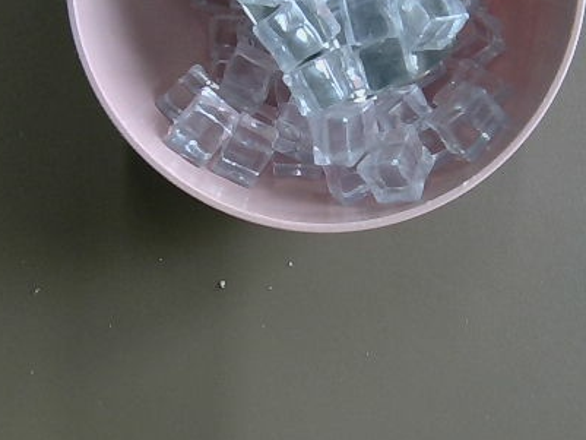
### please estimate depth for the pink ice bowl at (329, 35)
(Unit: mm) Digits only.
265

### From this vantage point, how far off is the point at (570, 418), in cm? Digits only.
35.2

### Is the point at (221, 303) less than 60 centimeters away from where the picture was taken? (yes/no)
yes

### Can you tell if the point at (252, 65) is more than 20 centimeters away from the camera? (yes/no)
yes

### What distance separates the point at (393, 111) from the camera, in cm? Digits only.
27.9

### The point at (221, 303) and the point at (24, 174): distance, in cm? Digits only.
12.5

